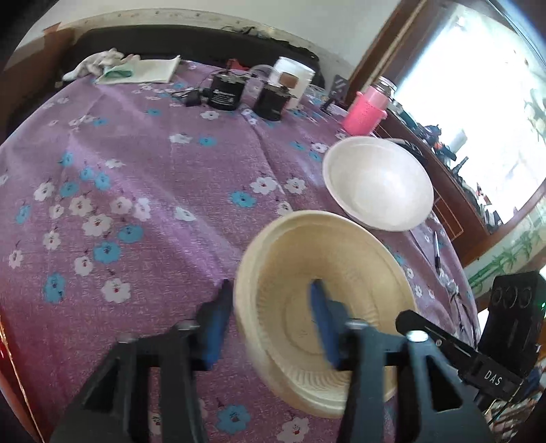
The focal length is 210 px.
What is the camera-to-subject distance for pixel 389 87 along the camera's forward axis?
364 millimetres

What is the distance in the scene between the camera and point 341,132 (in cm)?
44.6

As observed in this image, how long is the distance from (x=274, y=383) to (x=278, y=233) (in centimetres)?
8.2

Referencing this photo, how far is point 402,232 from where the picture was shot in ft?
0.964

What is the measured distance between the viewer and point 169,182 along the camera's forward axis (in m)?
0.172

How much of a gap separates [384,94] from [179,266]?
544 mm

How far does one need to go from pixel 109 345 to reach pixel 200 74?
518mm

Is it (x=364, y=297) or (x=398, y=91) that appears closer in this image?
(x=364, y=297)

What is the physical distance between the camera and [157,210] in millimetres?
145

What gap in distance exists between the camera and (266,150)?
25.8cm

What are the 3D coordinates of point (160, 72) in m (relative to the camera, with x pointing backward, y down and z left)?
(-0.309, -0.341, 0.242)

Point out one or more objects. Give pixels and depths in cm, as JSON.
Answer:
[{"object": "white bowl", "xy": [379, 184], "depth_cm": 27.5}, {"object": "white container", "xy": [293, 78], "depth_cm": 29.6}, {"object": "purple flowered tablecloth", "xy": [154, 170], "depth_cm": 17.1}, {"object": "pink-sleeved bottle", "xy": [365, 112], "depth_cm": 41.8}, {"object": "cream ribbed bowl", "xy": [341, 266], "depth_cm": 15.7}]

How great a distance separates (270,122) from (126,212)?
0.275 metres

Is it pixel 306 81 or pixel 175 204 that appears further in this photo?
pixel 306 81

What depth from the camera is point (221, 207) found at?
183 mm

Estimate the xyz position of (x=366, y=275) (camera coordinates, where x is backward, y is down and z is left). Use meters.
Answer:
(-0.155, 0.037, -0.076)

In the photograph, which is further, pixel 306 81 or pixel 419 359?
pixel 306 81

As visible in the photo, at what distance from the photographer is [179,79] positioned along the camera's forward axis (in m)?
0.324
